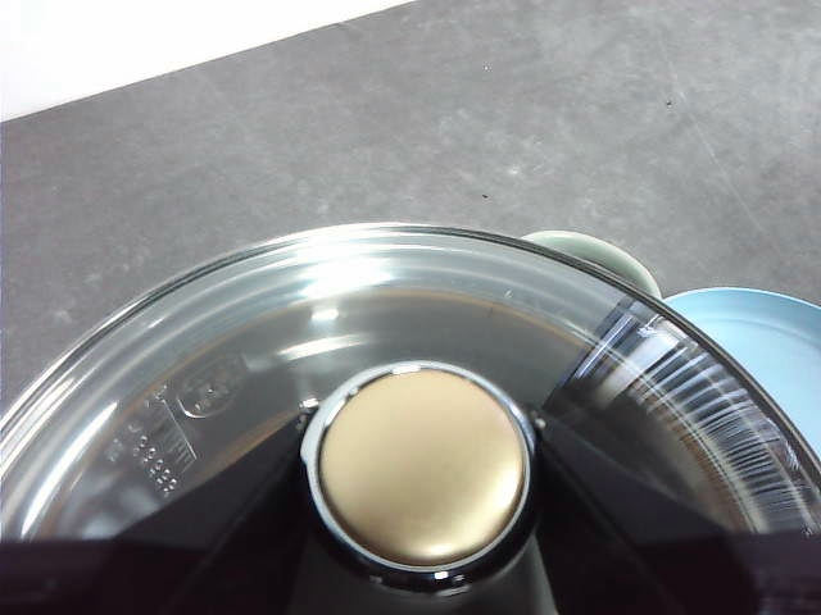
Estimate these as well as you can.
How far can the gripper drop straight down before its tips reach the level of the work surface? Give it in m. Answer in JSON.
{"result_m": 0.177}
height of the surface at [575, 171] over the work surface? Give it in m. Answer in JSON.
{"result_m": 0.000}
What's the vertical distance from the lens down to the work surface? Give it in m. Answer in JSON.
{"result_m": 0.299}
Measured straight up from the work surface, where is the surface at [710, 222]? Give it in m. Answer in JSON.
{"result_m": 0.000}
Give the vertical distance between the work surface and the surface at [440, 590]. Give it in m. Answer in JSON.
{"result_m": 0.201}
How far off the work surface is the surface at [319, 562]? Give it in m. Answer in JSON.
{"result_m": 0.191}
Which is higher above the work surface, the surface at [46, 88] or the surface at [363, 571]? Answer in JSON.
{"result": "surface at [363, 571]"}
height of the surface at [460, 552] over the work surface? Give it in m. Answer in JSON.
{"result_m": 0.206}
